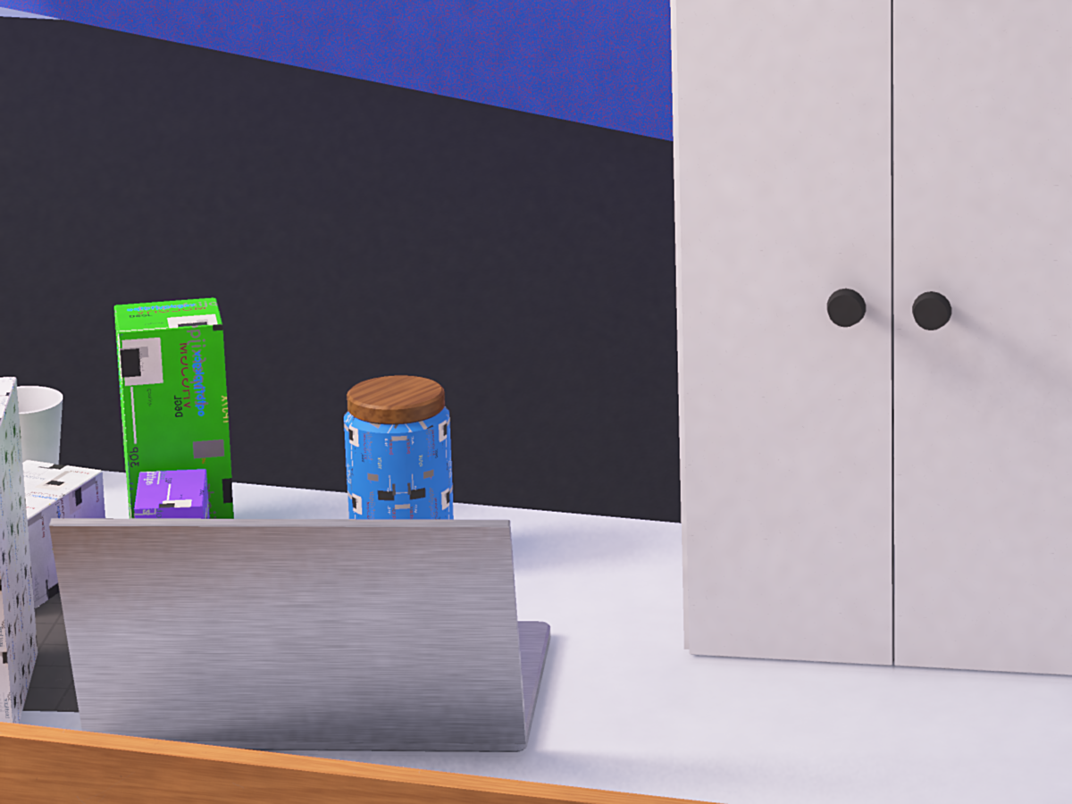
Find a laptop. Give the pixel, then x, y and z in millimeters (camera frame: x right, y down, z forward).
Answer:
(300, 632), at (-161, 158, 2768)

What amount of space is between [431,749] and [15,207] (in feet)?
13.501

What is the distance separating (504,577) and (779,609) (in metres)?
0.294

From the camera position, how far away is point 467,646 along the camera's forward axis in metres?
2.764

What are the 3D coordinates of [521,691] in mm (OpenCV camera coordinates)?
(-10, 199, 2785)

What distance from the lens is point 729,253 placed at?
9.373 ft

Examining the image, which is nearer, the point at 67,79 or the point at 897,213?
the point at 897,213

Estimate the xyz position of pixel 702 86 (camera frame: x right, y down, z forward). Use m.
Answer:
(0.116, -0.220, 2.820)

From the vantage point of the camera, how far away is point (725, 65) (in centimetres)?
281.1

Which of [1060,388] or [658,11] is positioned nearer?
[1060,388]

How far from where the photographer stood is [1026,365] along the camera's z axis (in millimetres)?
2839

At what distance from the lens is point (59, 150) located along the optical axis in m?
7.143

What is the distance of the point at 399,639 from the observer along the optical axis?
2.765 metres

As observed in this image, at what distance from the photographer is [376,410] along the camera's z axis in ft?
10.089

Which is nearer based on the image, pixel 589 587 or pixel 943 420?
pixel 943 420

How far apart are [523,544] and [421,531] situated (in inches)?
19.25

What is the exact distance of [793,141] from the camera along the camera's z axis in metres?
2.820

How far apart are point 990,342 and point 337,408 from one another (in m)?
3.033
